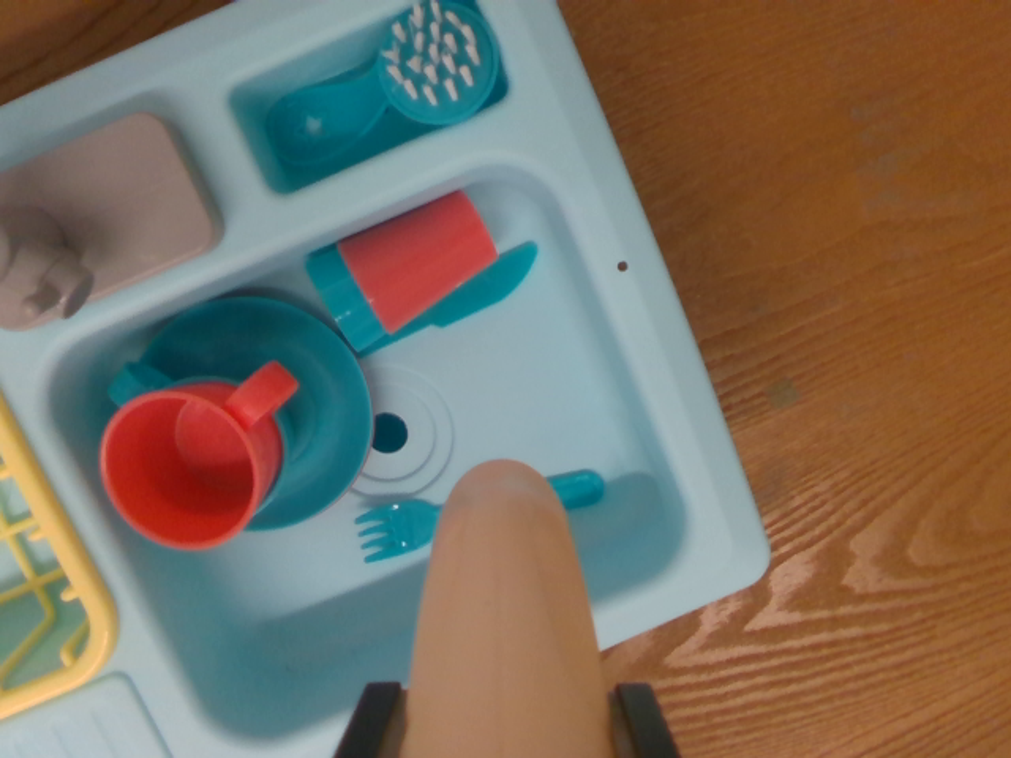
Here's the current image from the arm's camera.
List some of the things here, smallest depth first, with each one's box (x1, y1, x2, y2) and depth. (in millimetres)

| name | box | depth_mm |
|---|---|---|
| gray toy faucet | [0, 207, 93, 322] | 288 |
| teal scrub brush | [267, 0, 499, 166] | 323 |
| red cup | [338, 191, 498, 335] | 367 |
| red cup | [101, 362, 299, 550] | 380 |
| teal toy knife | [360, 242, 537, 357] | 400 |
| teal bowl | [141, 297, 373, 531] | 403 |
| yellow dish rack | [0, 395, 117, 720] | 404 |
| teal toy fork | [355, 469, 605, 562] | 414 |
| blue toy sink | [0, 0, 769, 758] | 416 |

